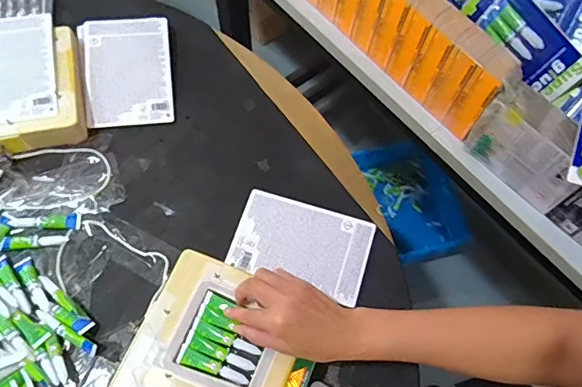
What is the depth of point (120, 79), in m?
0.646
